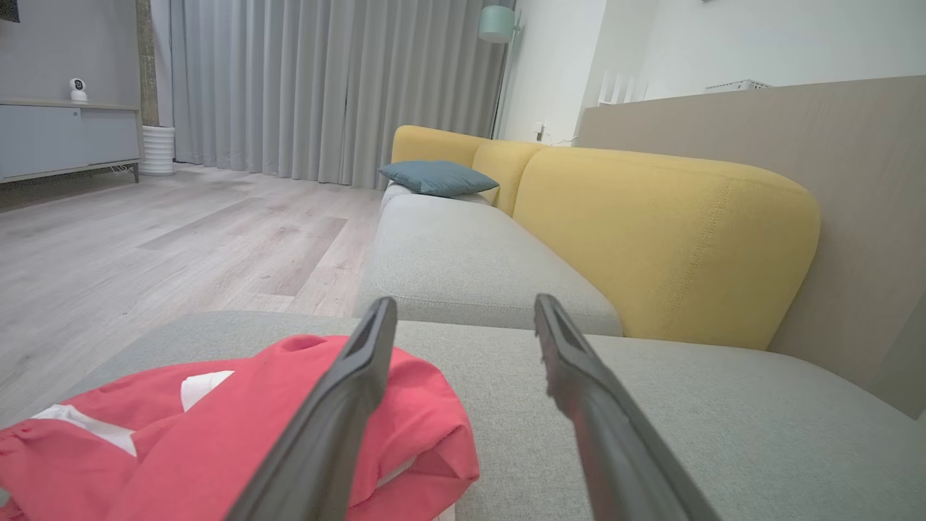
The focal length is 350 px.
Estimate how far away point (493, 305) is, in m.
0.689
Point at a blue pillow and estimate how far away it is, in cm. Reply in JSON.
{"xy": [438, 177], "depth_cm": 172.5}
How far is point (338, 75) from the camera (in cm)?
326.5
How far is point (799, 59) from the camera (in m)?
1.009
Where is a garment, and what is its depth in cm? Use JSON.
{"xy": [218, 427], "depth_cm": 19.8}
